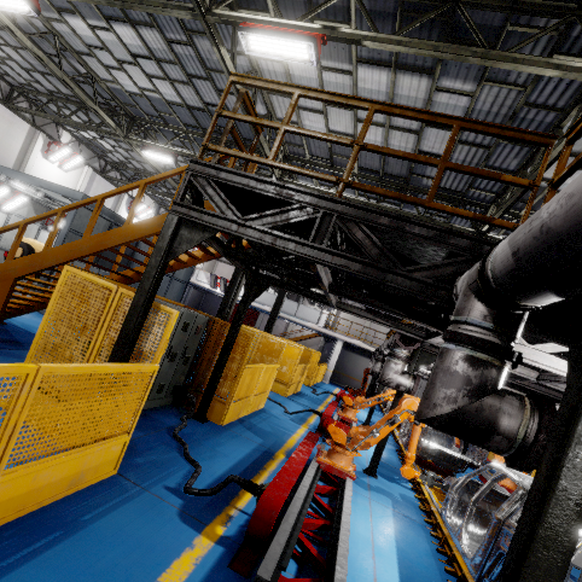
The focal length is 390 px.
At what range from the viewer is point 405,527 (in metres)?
7.11

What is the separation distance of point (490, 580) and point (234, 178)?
5839 mm

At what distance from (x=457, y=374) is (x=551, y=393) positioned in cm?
808

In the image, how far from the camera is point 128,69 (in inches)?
537

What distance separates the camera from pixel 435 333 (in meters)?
7.38

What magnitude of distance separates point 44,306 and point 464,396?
1000 cm

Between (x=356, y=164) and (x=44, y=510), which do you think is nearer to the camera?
(x=44, y=510)

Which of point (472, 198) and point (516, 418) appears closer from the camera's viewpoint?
point (516, 418)

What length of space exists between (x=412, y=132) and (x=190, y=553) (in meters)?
11.4

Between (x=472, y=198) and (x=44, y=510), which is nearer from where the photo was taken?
(x=44, y=510)

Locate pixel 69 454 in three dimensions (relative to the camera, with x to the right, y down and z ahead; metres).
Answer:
(-2.29, 1.68, 3.73)

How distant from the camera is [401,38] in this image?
731 cm

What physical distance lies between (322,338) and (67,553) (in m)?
41.5

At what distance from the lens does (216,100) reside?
536 inches

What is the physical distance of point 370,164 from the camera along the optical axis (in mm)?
14198

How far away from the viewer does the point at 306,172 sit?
491 centimetres

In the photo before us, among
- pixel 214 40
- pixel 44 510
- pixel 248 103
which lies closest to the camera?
pixel 44 510

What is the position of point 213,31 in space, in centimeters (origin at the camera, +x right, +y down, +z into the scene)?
(-175, -567, 863)

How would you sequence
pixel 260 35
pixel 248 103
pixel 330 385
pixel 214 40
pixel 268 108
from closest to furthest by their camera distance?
pixel 248 103 < pixel 260 35 < pixel 214 40 < pixel 268 108 < pixel 330 385

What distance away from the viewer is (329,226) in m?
4.59

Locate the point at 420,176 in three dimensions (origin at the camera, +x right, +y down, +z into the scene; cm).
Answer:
(431, -382, 1364)

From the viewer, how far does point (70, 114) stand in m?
18.0

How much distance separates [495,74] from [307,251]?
7.07 metres
